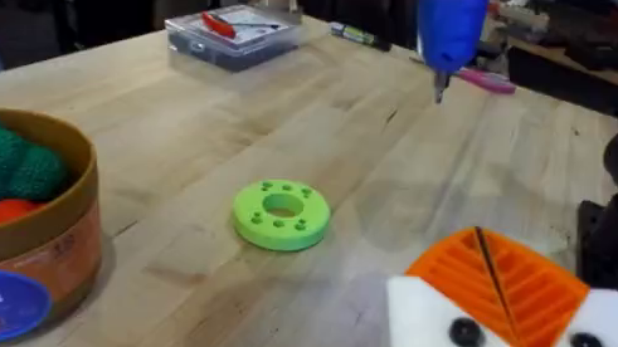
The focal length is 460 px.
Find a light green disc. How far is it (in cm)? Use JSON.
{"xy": [281, 209], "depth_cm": 43.9}
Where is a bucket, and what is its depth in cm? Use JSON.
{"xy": [34, 253], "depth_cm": 25.8}
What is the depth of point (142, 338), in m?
0.313
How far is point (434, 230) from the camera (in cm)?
47.7
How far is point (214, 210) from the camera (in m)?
0.432
